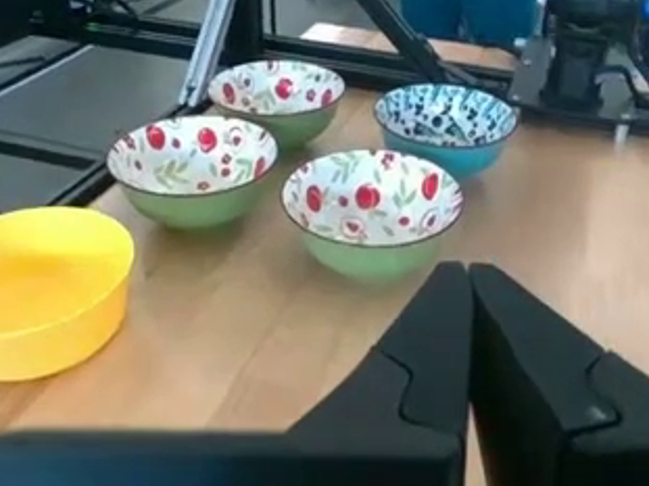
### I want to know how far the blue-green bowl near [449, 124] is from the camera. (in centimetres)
63.7 centimetres.

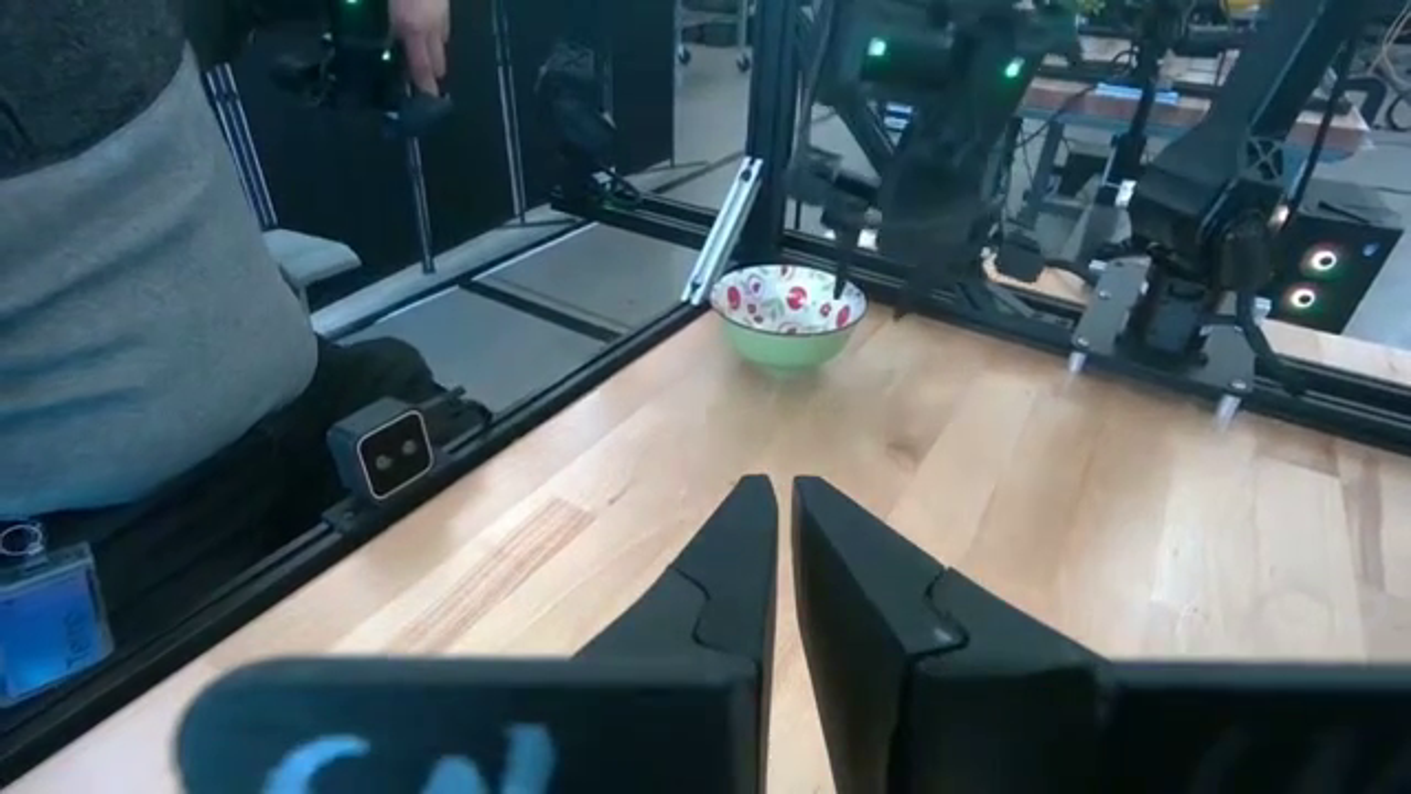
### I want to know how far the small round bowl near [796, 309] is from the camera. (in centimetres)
67.5 centimetres.

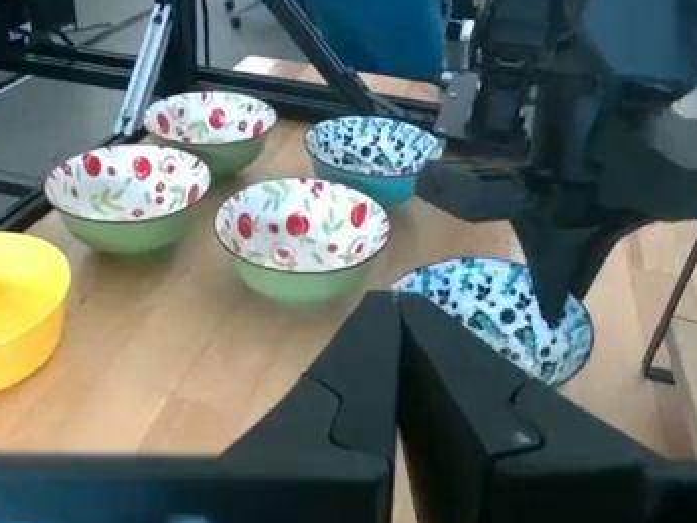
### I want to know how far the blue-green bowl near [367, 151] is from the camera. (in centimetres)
63.8 centimetres.

